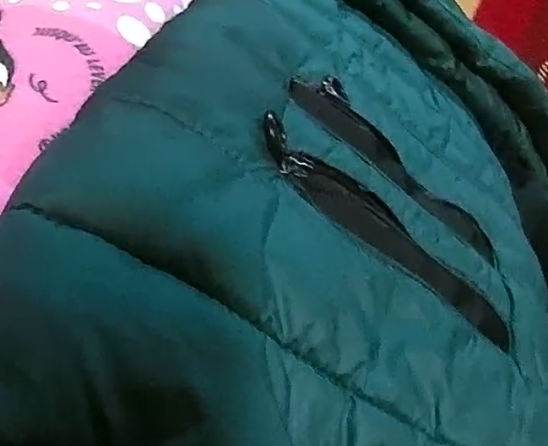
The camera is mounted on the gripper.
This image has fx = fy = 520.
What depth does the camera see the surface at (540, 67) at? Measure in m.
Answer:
Approximately 0.556 m
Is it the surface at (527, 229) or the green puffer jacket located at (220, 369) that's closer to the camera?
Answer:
The green puffer jacket located at (220, 369)
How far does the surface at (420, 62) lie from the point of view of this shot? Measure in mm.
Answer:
Approximately 307 mm
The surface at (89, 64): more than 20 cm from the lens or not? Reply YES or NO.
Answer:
NO
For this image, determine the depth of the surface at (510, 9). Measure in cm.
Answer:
Approximately 52.4 cm
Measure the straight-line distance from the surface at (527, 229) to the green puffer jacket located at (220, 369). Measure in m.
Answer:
Approximately 0.248 m
